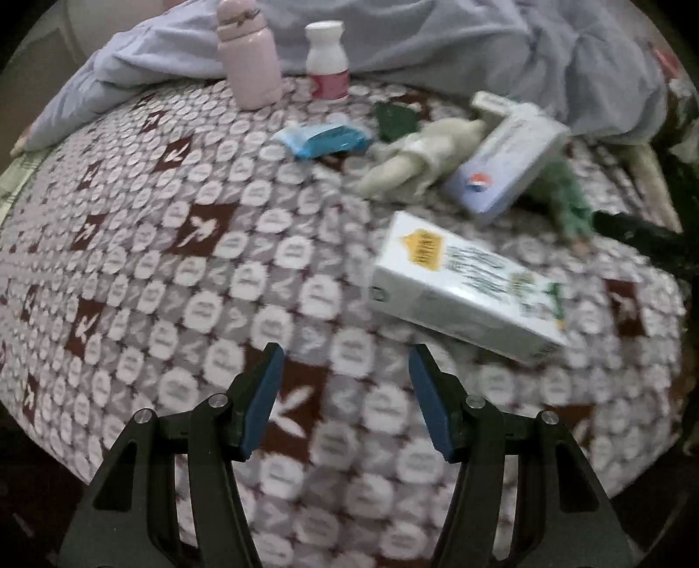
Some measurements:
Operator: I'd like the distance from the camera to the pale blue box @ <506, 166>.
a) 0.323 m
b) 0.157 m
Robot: b) 0.157 m
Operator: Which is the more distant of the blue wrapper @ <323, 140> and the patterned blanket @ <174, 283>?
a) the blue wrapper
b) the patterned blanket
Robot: a) the blue wrapper
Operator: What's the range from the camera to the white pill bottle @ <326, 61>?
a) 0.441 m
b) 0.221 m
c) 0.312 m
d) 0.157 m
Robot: b) 0.221 m
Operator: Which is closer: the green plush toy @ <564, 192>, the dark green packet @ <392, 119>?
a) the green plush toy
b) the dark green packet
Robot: a) the green plush toy
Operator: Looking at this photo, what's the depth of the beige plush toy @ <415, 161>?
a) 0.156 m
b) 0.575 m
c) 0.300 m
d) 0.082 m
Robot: a) 0.156 m
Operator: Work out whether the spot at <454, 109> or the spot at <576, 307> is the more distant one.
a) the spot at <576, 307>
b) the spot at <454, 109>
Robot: b) the spot at <454, 109>
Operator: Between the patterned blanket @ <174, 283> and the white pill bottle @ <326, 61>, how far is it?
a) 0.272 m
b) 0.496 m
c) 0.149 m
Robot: a) 0.272 m
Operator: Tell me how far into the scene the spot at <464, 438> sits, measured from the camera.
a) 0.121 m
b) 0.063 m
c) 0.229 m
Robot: b) 0.063 m
